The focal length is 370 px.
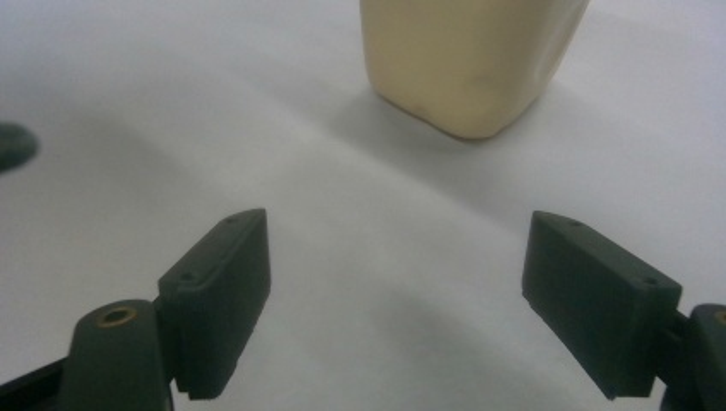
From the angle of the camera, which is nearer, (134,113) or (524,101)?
(524,101)

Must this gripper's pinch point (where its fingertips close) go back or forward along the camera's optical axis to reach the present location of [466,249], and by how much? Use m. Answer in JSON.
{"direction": "forward", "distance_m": 0.042}

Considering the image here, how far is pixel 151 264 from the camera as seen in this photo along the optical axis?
158 millimetres

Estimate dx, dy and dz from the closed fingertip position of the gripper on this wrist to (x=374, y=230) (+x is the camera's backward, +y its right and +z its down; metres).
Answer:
(-0.049, -0.004, 0.004)

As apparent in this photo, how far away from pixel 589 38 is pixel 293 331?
0.24 m

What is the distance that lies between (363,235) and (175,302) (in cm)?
10.3

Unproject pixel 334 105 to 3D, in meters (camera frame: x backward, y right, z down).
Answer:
(-0.206, -0.015, -0.056)

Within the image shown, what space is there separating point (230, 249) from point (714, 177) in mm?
208

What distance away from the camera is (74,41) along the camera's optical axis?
0.848 ft

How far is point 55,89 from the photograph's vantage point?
0.753 ft

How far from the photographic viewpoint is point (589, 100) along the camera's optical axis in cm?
19.9

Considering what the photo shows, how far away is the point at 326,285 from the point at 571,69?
186mm

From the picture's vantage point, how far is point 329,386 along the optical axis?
0.13 metres

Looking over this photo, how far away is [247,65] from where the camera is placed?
231 mm

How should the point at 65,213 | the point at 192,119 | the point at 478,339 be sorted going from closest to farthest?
the point at 478,339 < the point at 65,213 < the point at 192,119

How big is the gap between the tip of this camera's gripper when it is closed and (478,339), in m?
0.06

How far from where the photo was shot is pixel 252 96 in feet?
0.70

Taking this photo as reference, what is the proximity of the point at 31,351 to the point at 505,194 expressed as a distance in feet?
0.66

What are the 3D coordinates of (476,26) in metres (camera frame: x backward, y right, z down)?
(-0.131, 0.040, -0.063)

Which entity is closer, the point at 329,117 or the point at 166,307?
the point at 166,307

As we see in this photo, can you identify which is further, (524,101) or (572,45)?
(572,45)

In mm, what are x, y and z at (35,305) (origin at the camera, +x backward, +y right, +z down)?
(-150, -133, 41)

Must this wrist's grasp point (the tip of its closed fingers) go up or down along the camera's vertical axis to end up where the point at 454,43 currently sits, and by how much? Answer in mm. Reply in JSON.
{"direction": "up", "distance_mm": 68}

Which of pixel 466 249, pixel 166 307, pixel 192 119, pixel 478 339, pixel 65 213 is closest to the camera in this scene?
pixel 166 307

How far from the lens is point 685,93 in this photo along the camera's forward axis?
198mm

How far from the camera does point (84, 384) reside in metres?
0.05

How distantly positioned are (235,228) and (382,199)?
0.307ft
